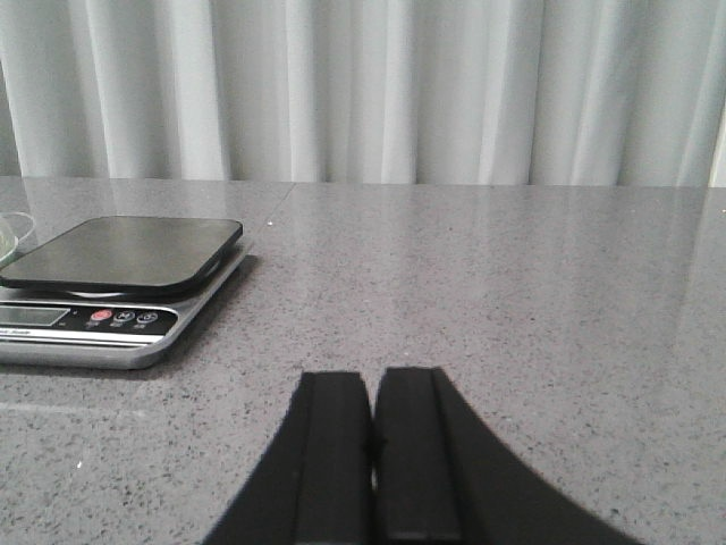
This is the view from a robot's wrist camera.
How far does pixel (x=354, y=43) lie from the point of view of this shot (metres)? 0.746
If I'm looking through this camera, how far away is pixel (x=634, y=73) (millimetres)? 731
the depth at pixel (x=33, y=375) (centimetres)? 32.3
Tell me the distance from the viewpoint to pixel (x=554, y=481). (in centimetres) 24.6
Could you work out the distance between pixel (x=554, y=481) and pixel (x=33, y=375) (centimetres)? 28.4
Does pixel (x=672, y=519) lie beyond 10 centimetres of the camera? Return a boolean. True
